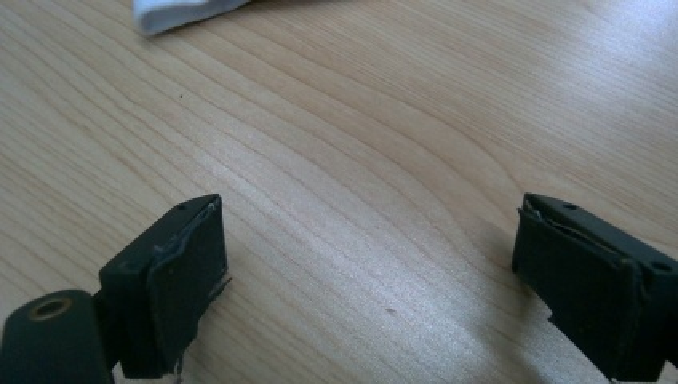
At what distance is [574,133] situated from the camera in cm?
12.3

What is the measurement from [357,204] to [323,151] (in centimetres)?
2.3

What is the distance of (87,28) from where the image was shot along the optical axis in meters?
0.153

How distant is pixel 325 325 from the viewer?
9.4cm

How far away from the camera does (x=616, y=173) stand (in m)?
0.115

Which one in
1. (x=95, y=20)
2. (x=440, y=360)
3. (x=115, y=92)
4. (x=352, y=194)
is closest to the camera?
(x=440, y=360)

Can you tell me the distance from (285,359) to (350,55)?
0.114 m

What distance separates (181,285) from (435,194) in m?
0.079

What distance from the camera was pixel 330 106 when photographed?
0.130 m

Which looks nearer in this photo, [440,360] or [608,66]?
[440,360]

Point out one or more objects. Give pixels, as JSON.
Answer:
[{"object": "cloth", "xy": [179, 13]}]

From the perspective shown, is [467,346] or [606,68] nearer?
[467,346]

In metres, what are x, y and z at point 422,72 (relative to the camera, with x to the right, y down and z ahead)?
(0.034, -0.047, 0.138)

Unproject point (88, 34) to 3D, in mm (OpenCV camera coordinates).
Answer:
(-110, -69, 151)

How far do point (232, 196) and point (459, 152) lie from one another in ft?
0.256

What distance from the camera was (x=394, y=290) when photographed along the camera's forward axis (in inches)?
3.87

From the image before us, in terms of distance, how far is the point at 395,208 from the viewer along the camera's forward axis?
0.361ft

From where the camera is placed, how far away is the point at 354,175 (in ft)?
0.381
